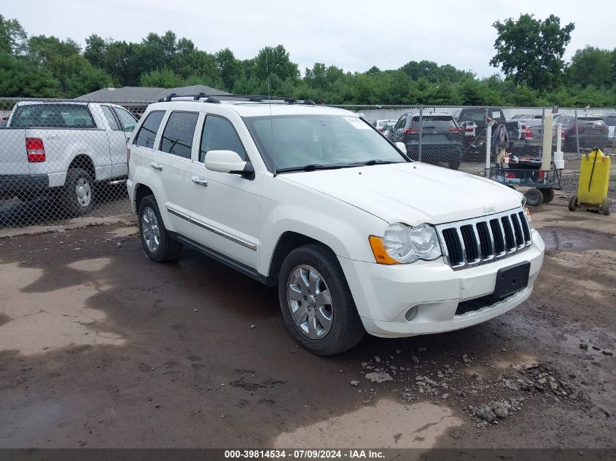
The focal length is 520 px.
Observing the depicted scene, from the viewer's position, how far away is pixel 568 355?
160 inches

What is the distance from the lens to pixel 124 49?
71.9 metres

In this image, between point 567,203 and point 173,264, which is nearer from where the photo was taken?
point 173,264

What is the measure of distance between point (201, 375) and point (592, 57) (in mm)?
72946

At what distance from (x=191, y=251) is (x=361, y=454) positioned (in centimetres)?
444

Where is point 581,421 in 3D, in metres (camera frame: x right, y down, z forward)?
(1.67, 1.17, 3.20)

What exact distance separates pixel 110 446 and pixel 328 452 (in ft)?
4.03

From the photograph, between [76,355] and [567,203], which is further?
[567,203]

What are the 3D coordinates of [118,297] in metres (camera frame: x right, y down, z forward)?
(-1.91, 0.68, 5.29)

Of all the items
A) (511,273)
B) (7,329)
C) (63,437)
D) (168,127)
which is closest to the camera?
(63,437)

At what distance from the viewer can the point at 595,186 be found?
9.21 meters

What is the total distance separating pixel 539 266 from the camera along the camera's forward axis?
166 inches

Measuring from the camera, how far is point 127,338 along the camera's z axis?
14.3 ft

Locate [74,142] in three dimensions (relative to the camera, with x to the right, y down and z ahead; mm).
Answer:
(-3910, -1479, 8781)

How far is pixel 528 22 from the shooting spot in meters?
48.6

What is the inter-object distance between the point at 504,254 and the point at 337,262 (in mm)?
1256

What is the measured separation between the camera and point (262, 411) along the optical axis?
3.31 metres

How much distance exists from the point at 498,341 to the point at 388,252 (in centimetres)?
156

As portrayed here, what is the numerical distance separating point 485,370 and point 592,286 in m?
2.52

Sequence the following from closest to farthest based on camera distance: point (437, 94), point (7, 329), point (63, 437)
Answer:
point (63, 437), point (7, 329), point (437, 94)

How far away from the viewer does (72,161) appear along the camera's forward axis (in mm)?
8750

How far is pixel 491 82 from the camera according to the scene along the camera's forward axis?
150 ft

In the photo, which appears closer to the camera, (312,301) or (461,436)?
(461,436)
